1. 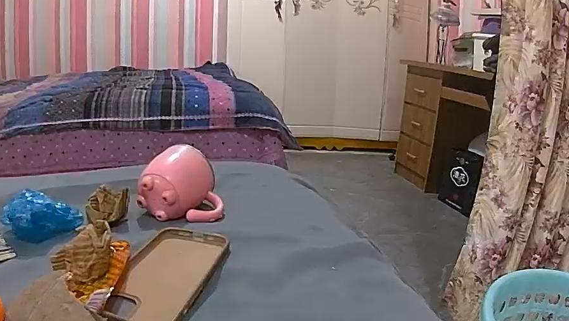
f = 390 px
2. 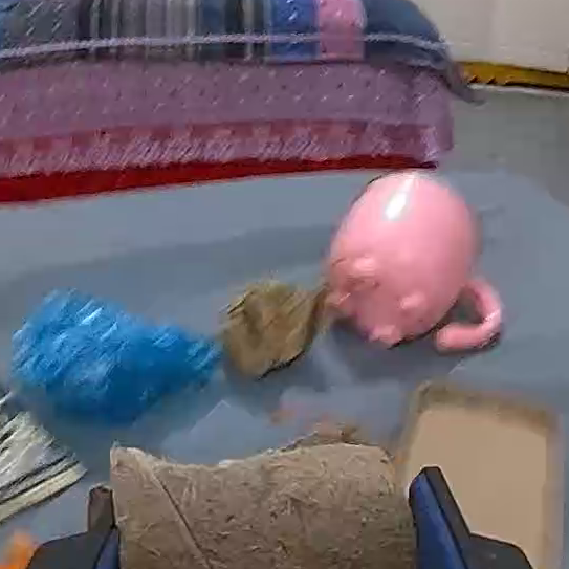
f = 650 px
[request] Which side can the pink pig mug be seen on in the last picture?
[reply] right
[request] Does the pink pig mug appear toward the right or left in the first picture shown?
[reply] left
